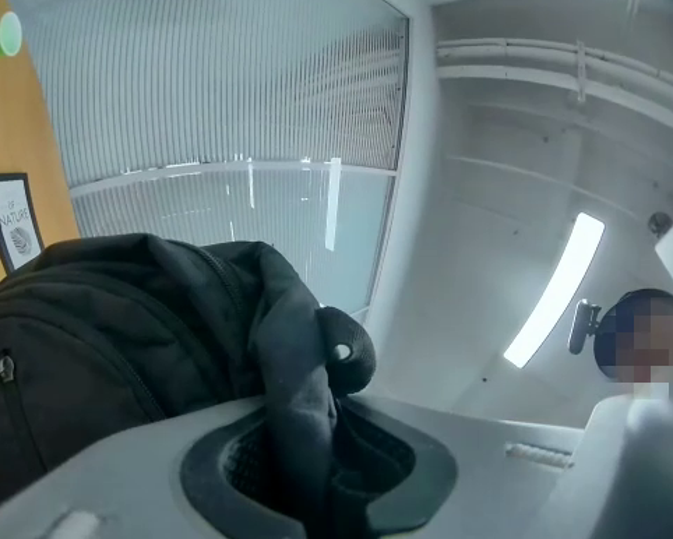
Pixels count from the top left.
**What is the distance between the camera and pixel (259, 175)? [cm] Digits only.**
82.9

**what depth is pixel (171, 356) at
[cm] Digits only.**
9.8

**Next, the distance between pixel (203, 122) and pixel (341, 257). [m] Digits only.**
1.022

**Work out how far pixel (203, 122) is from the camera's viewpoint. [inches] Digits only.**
23.6

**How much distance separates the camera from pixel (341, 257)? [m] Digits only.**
1.357

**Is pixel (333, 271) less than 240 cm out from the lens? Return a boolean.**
true

